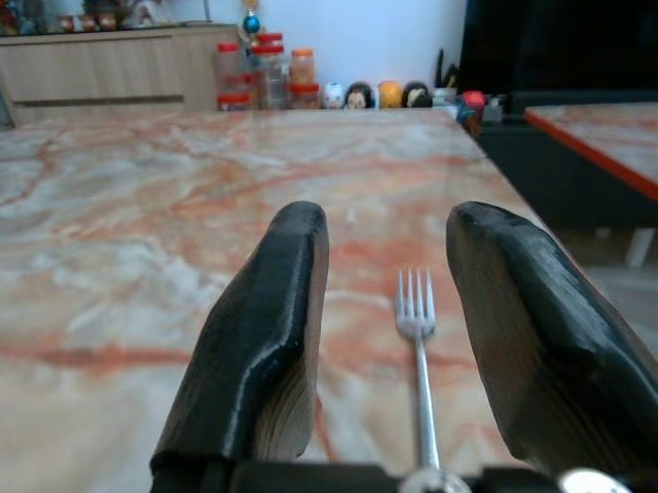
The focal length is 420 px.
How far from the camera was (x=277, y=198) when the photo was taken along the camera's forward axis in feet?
1.460

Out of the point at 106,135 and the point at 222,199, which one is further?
the point at 106,135

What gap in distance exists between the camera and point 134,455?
0.599ft

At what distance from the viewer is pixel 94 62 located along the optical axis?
3.805 ft

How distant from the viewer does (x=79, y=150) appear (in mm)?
673

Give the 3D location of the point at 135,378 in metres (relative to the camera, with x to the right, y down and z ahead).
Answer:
(-0.104, 0.072, 0.223)

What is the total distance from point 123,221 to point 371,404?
320 mm

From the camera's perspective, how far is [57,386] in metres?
0.220

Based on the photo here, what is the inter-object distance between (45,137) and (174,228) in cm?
56.9

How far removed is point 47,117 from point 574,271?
5.026 feet

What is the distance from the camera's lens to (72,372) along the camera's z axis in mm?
229

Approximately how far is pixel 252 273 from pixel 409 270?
0.247m

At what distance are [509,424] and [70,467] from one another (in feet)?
0.620

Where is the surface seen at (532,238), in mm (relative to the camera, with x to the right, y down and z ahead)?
(36, -1, 73)

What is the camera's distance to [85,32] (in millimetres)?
1142

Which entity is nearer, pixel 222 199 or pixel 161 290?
pixel 161 290

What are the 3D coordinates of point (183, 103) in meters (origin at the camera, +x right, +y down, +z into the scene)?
(-0.417, -0.402, 1.195)

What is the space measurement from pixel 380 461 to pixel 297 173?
394 millimetres

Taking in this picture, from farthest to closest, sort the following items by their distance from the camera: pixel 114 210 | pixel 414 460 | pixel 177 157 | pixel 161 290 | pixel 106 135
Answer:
pixel 106 135 > pixel 177 157 > pixel 114 210 > pixel 161 290 > pixel 414 460

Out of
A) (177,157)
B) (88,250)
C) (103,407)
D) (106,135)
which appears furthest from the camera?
(106,135)

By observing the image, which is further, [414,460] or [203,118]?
[203,118]

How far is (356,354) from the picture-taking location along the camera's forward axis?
23.1cm

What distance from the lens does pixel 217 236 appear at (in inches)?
14.57
